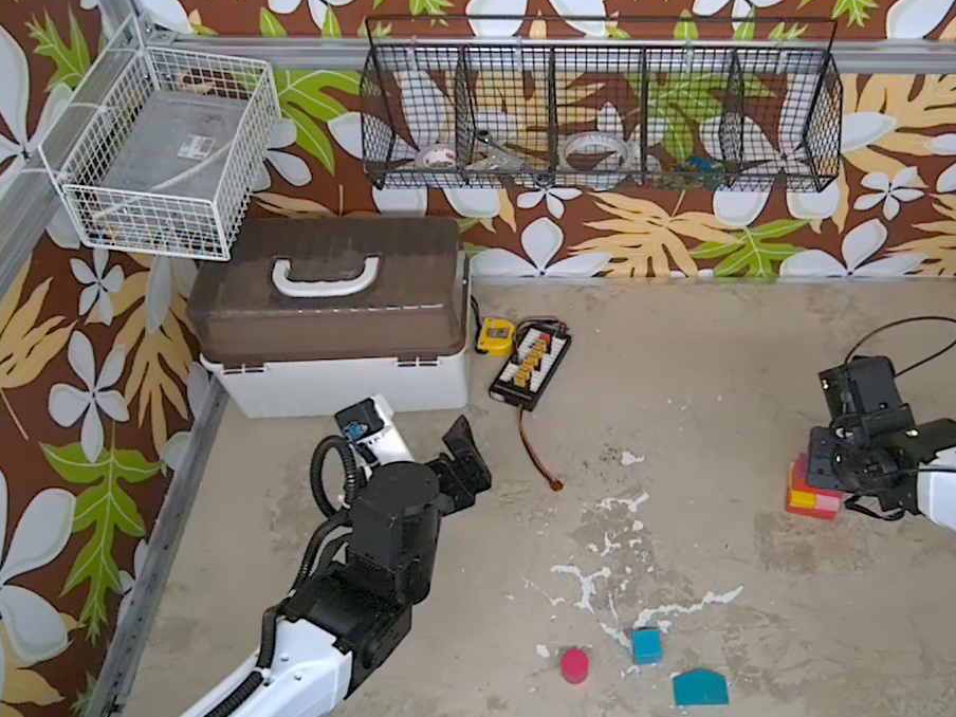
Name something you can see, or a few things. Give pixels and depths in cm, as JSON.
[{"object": "small blue cube block", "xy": [649, 645], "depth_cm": 86.9}, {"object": "white box brown lid", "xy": [393, 306], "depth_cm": 89.0}, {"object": "red wire", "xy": [555, 482], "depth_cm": 100.0}, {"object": "teal arch block", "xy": [694, 687], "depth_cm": 85.1}, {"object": "black charger board", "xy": [543, 343], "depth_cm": 112.7}]
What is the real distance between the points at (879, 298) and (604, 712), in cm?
76.0
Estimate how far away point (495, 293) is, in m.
1.222
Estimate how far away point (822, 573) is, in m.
0.935
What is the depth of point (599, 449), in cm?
103.4
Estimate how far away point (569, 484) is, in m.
1.002
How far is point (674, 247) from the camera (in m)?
1.223
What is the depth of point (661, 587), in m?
0.921
